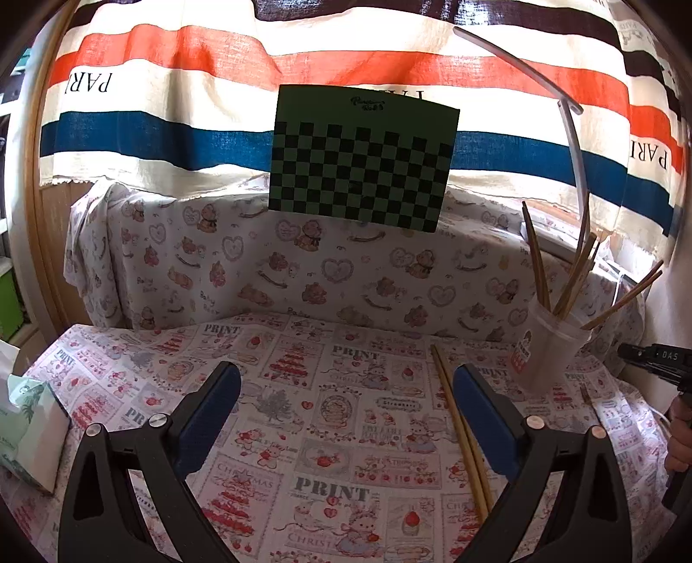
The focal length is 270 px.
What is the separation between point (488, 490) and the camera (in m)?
0.146

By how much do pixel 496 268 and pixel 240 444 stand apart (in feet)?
1.069

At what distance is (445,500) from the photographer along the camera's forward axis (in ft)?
0.468

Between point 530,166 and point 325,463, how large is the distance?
47.2 centimetres

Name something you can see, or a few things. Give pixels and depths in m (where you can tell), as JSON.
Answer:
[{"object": "cup", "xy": [549, 351], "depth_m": 0.224}, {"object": "loose chopsticks", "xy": [461, 428]}]

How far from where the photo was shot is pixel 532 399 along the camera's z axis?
24.1 centimetres

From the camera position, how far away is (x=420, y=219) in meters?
0.248

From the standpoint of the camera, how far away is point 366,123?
0.205 m

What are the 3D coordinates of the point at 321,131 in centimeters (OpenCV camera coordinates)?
(-2.1, -14.3, 21.2)

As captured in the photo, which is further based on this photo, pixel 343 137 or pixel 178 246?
pixel 178 246

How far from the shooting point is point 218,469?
146 mm

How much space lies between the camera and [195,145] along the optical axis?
10.22 inches

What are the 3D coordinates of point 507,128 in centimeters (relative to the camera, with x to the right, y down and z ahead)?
(24.7, -24.2, 29.1)

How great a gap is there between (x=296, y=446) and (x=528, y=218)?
1.033ft

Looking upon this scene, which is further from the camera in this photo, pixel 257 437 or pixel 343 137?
pixel 343 137

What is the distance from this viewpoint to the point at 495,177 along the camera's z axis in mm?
336

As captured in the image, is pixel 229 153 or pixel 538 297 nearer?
pixel 538 297

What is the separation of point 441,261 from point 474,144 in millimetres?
203
